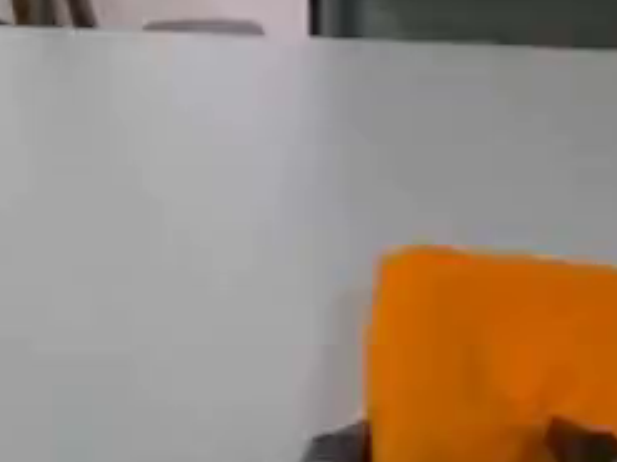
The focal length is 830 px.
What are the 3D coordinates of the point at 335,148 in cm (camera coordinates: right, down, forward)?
(1.5, -4.0, 40.3)

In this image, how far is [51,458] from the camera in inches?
9.17

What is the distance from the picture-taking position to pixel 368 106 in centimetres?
45.0

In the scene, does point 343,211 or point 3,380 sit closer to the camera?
point 3,380

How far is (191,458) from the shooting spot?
0.750 ft

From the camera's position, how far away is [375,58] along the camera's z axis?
20.52 inches

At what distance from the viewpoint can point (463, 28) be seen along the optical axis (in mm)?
1585

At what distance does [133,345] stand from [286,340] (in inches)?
1.93

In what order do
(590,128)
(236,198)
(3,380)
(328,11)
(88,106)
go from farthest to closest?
(328,11) > (88,106) > (590,128) > (236,198) > (3,380)

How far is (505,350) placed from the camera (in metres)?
0.24

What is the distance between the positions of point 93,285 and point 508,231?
159mm

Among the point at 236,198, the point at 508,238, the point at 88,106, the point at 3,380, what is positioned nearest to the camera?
the point at 3,380

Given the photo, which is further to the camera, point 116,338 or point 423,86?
point 423,86

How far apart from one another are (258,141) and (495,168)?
11.8cm

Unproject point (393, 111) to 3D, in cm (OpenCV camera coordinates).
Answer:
(4.7, -6.4, 44.2)

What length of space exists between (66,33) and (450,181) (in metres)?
0.33

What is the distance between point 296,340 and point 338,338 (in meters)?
0.01

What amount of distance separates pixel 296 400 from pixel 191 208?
13.4cm

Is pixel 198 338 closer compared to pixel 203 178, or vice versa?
pixel 198 338

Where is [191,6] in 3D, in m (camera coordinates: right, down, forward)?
(-0.252, -0.497, 1.886)

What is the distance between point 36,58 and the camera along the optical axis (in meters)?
0.54

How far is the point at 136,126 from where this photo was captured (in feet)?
1.44

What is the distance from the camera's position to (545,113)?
0.43 meters
